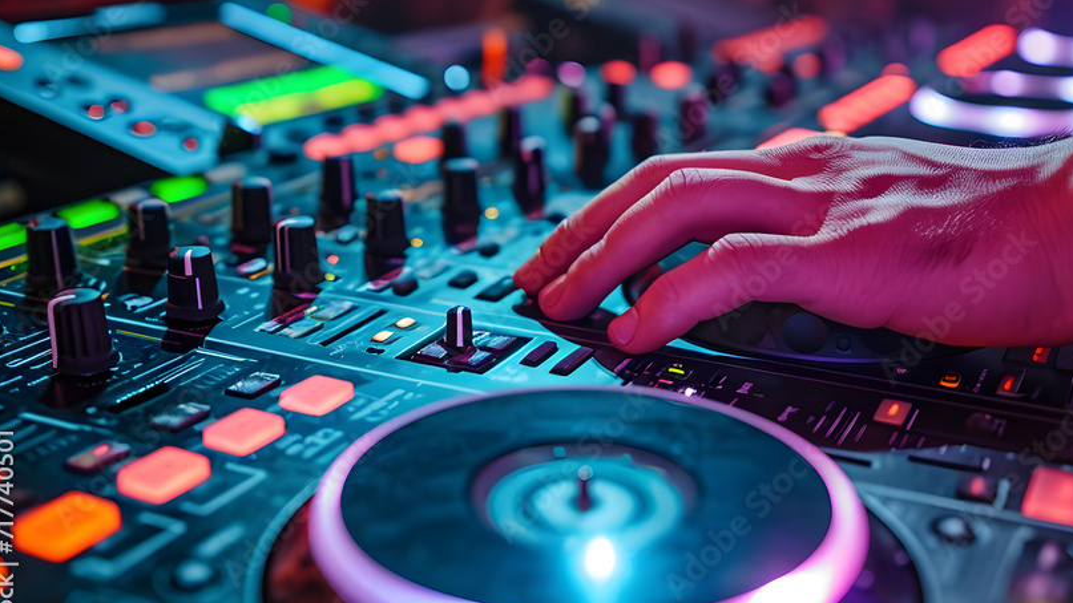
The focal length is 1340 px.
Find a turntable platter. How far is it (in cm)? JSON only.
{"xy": [585, 531], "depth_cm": 38.3}
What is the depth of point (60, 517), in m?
0.398
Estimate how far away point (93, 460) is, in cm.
42.3
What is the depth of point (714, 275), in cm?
51.9
